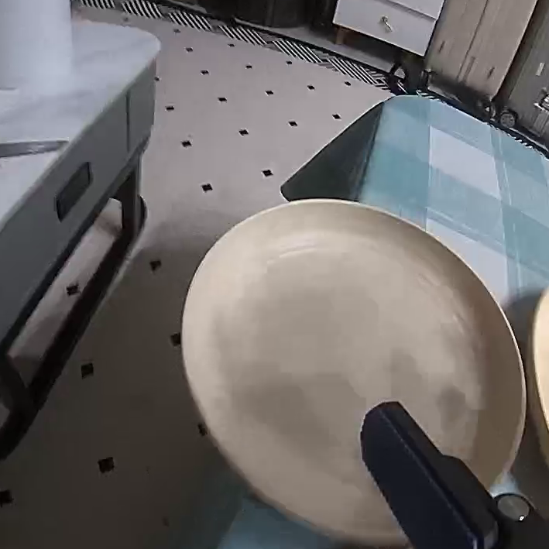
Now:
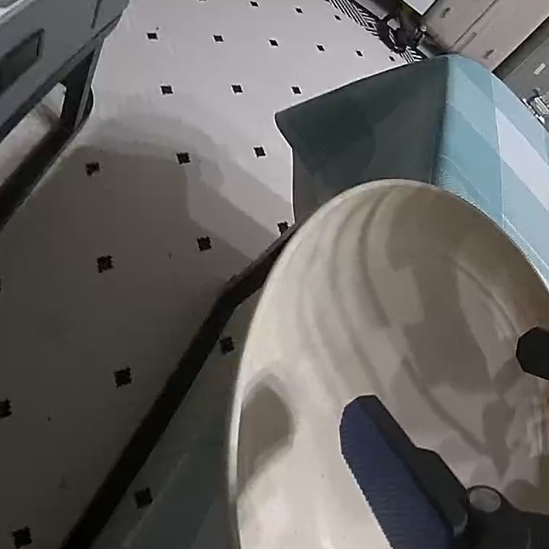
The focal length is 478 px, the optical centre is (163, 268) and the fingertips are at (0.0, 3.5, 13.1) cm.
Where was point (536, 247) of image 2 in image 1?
[470, 224]
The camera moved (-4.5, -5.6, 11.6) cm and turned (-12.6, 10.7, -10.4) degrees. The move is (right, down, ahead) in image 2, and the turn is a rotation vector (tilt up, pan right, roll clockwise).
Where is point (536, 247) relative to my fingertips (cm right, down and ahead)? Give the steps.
Match in image 1: (470, 224)
Lens distortion: too large to triangulate
Depth ≈ 23.0 cm
Right of the camera ≈ 23.3 cm
Down from the camera ≈ -1.3 cm
Offset = (right, down, depth) − fingertips = (23.3, -1.3, 23.0) − (0.0, 3.5, 13.1) = (23.3, -4.8, 9.9) cm
Between the fingers? no
